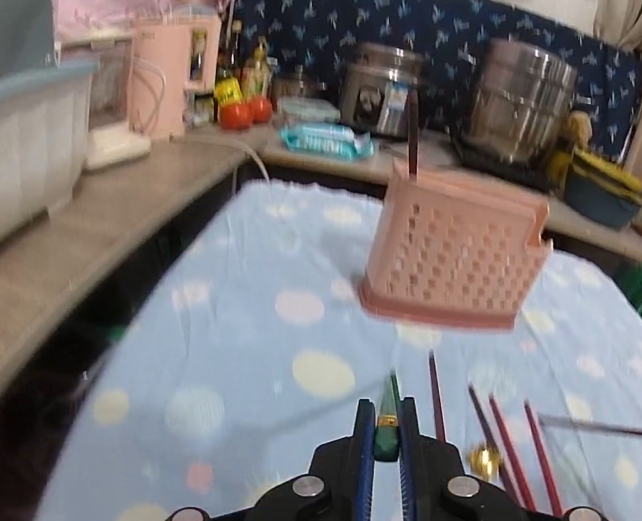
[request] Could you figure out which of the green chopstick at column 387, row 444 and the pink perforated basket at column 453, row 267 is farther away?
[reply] the pink perforated basket
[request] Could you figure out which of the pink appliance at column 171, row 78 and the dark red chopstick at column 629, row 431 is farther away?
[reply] the pink appliance
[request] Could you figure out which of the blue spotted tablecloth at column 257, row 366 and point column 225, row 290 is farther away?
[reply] point column 225, row 290
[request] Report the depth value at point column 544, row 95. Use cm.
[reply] roughly 80.6 cm
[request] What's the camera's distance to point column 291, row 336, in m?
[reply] roughly 0.351 m
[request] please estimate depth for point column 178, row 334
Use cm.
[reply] roughly 33.3 cm
